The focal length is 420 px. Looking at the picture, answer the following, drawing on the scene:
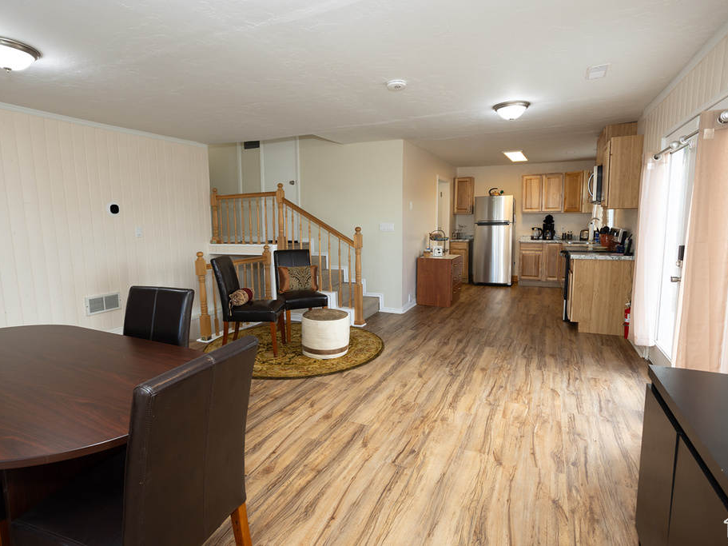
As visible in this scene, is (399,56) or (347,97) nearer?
(399,56)

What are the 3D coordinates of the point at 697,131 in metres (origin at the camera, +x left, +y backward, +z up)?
(-2.16, -2.78, 0.92)

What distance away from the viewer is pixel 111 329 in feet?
14.5

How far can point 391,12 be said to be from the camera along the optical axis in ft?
6.75

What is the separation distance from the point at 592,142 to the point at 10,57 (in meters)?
6.48

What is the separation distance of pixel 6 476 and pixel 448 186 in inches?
319

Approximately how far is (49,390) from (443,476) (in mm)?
1793

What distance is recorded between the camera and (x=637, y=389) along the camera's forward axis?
3241mm

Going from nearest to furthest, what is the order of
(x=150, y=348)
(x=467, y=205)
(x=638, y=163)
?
(x=150, y=348) < (x=638, y=163) < (x=467, y=205)

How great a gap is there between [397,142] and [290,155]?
1.69m

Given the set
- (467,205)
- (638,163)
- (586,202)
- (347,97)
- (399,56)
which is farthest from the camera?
(467,205)

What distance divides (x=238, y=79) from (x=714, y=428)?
3.13 metres

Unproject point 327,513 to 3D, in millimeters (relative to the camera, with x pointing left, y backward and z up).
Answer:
(168, -1883, -1086)

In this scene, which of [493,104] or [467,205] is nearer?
[493,104]

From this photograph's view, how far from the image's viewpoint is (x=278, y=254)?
473 centimetres

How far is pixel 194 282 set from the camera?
5453mm

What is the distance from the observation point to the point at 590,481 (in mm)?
2120

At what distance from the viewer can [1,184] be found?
3476mm

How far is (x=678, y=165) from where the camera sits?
11.6 feet

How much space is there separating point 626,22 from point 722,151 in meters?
0.83

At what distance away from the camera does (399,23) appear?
7.15 feet

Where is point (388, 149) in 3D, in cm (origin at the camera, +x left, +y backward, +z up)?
(-32, -555, 164)

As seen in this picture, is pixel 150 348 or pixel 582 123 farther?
pixel 582 123
